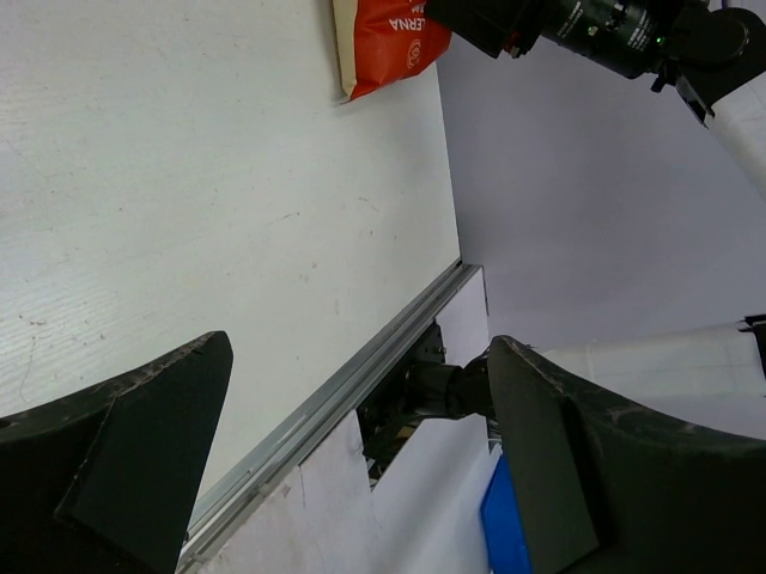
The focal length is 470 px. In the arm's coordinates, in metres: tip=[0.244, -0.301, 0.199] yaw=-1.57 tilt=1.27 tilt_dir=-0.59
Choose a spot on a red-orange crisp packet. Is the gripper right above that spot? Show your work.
Red-orange crisp packet: at (389, 42)
Going straight down, the gripper lands at: (59, 328)
Error right in the picture ≈ 0.227 m
Error up in the picture ≈ 0.241 m
Picture right, in the arm's axes = (cos(yaw), sin(yaw)) = (cos(-1.57), sin(-1.57)) = (0.001, -1.000)
Picture up, in the arm's axes = (-sin(yaw), cos(yaw)) = (1.000, 0.001)
Move = error right * picture right + error up * picture up = 0.227 * (0.001, -1.000) + 0.241 * (1.000, 0.001) = (0.241, -0.227) m
New position = tip + move = (0.244, -0.301) + (0.241, -0.227) = (0.485, -0.528) m
Distance to move = sqrt(0.241^2 + (-0.227)^2) = 0.331 m
Lined up (within 0.02 m)? 0.331 >= 0.02, so no
